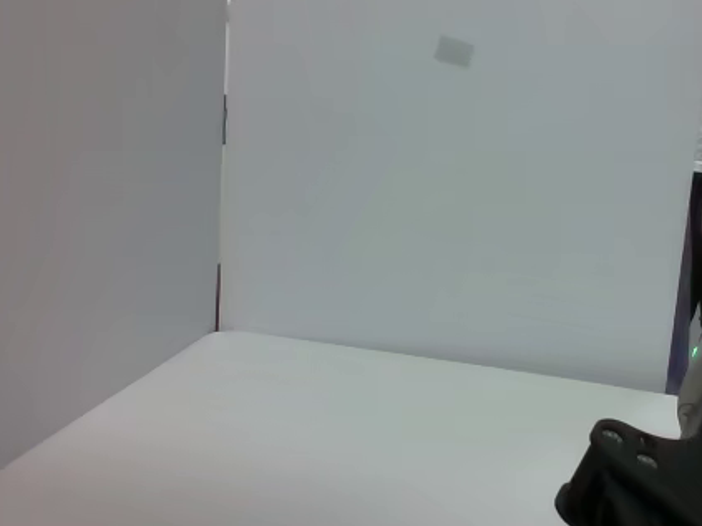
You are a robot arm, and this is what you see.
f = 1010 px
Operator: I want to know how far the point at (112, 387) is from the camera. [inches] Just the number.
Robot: 29.8
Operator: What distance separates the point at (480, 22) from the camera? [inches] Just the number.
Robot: 32.4
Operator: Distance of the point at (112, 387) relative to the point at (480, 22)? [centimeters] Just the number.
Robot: 40.9
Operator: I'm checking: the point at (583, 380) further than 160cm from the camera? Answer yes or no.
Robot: no
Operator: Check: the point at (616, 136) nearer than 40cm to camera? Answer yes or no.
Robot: no
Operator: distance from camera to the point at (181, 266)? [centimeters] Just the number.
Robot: 84.5
